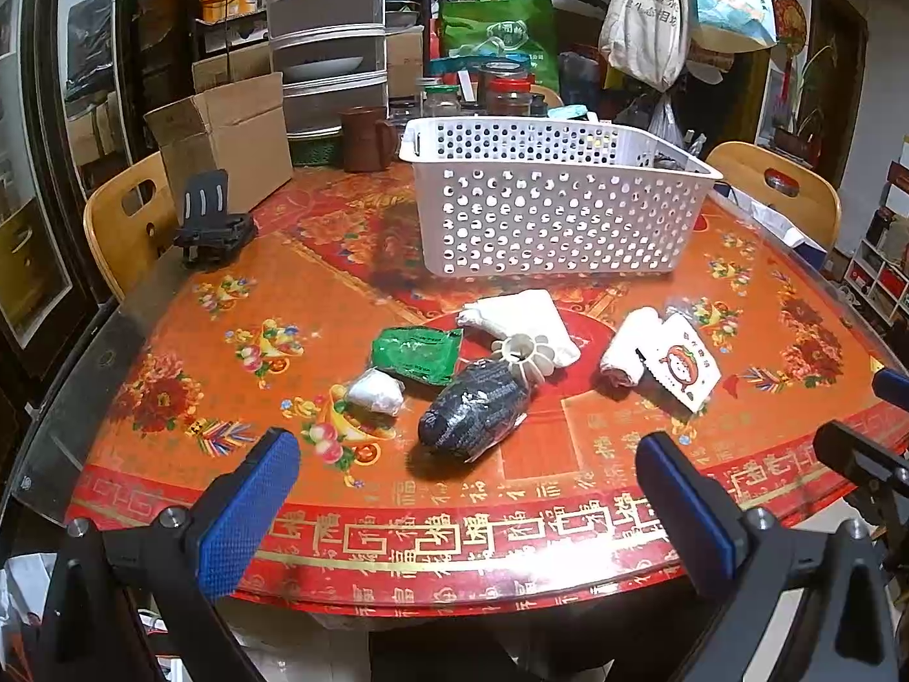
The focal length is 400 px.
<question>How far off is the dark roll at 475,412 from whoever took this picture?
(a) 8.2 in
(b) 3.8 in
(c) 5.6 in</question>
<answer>(a) 8.2 in</answer>
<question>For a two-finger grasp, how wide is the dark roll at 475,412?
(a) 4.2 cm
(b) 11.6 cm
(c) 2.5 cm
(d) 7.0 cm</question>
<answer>(a) 4.2 cm</answer>
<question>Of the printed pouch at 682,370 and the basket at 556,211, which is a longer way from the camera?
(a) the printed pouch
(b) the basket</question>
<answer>(b) the basket</answer>
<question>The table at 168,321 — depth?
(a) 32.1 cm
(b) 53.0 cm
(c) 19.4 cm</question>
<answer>(a) 32.1 cm</answer>
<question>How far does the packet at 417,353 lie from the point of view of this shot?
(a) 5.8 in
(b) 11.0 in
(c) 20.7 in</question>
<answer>(b) 11.0 in</answer>
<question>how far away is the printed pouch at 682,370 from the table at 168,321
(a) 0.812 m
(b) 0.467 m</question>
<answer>(b) 0.467 m</answer>
